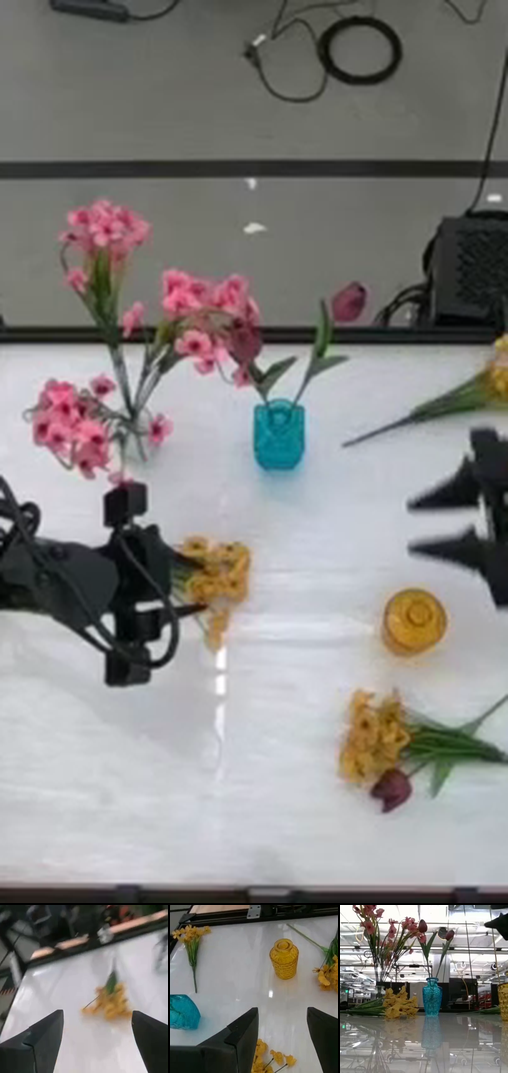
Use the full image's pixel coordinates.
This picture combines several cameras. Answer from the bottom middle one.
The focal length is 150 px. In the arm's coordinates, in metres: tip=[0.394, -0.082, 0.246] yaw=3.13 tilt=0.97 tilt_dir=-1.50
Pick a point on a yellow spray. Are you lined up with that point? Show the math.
Yellow spray: at (278, 1057)
Spot straight below the gripper: (287, 1068)
Error right in the image ≈ -0.016 m
Error up in the image ≈ 0.017 m
Image right, in the arm's axes = (cos(yaw), sin(yaw)) = (cos(3.13), sin(3.13)) = (-1.000, 0.012)
Image up, in the arm's axes = (-sin(yaw), cos(yaw)) = (-0.012, -1.000)
Move = error right * image right + error up * image up = -0.016 * (-1.000, 0.012) + 0.017 * (-0.012, -1.000) = (0.016, -0.017) m
New position = tip + move = (0.394, -0.082) + (0.016, -0.017) = (0.410, -0.099) m
Length of the move = sqrt(0.016^2 + (-0.017)^2) = 0.023 m
Lined up (within 0.02 m)? 0.023 >= 0.02, so no
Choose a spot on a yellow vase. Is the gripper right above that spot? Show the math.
Yellow vase: at (284, 958)
Spot straight below the gripper: (287, 1068)
Error right in the image ≈ 0.009 m
Error up in the image ≈ 0.220 m
Image right, in the arm's axes = (cos(yaw), sin(yaw)) = (cos(3.13), sin(3.13)) = (-1.000, 0.012)
Image up, in the arm's axes = (-sin(yaw), cos(yaw)) = (-0.012, -1.000)
Move = error right * image right + error up * image up = 0.009 * (-1.000, 0.012) + 0.220 * (-0.012, -1.000) = (-0.012, -0.220) m
New position = tip + move = (0.394, -0.082) + (-0.012, -0.220) = (0.382, -0.302) m
Length of the move = sqrt((-0.012)^2 + (-0.220)^2) = 0.220 m
Lined up (within 0.02 m)? 0.220 >= 0.02, so no
